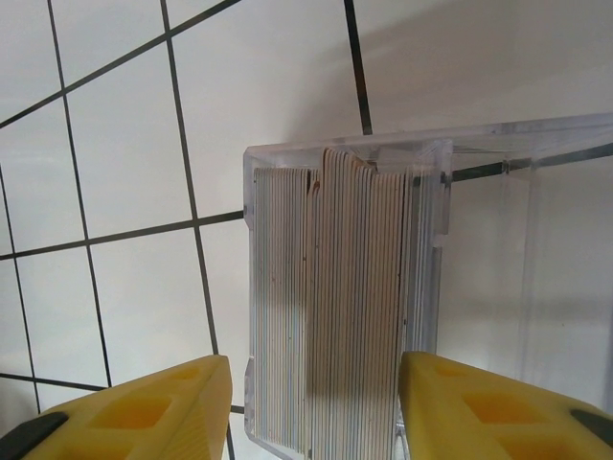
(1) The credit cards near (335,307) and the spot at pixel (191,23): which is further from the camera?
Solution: the spot at pixel (191,23)
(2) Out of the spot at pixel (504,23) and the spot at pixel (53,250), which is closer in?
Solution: the spot at pixel (504,23)
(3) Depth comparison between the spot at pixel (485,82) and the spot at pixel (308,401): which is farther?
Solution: the spot at pixel (485,82)
